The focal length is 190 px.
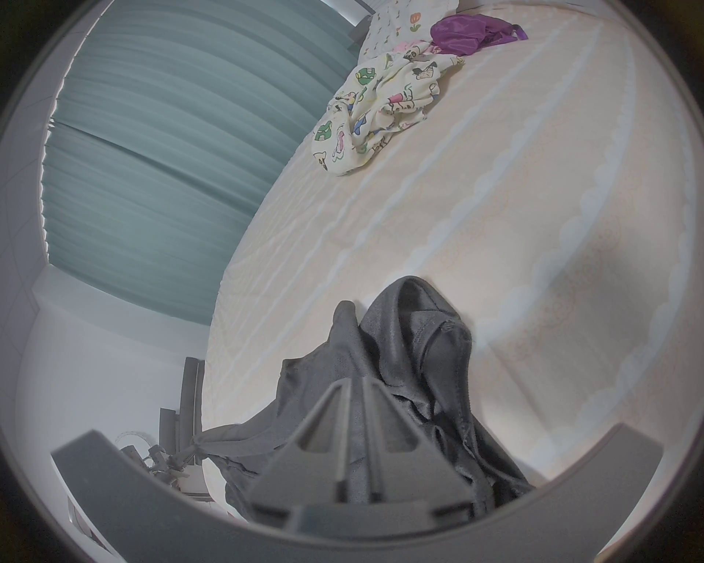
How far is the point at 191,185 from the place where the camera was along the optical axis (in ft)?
3.490

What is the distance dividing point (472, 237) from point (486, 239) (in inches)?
0.41

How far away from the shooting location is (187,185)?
3.438 ft

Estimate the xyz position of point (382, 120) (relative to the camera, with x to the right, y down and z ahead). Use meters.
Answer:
(0.041, -0.219, 0.209)

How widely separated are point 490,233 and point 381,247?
0.099 metres

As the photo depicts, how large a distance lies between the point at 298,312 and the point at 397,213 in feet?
0.595

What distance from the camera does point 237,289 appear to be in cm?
65.7

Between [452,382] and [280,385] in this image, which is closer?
[452,382]

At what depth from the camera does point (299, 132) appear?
1.122 metres

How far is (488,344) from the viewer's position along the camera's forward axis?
9.5 centimetres

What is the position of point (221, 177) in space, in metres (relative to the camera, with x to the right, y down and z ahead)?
(-0.966, -0.770, 1.131)

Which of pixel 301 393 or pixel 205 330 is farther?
pixel 205 330

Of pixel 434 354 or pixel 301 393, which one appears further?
pixel 301 393

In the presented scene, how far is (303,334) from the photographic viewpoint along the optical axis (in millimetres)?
232

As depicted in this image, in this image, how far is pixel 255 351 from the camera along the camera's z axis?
33.5 cm

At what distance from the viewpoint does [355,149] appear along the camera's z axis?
0.231 metres

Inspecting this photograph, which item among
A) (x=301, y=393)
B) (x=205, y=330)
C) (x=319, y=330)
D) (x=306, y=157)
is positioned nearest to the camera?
(x=301, y=393)

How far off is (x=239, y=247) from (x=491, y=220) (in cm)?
127.7

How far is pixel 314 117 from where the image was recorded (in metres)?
1.077

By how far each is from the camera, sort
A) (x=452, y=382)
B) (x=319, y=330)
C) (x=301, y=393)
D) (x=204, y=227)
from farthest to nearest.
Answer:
(x=204, y=227) > (x=319, y=330) > (x=301, y=393) > (x=452, y=382)

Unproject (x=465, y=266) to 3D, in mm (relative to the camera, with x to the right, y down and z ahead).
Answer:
(79, -11, 120)

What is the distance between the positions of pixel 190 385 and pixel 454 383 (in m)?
2.532

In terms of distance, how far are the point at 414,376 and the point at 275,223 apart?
570 millimetres
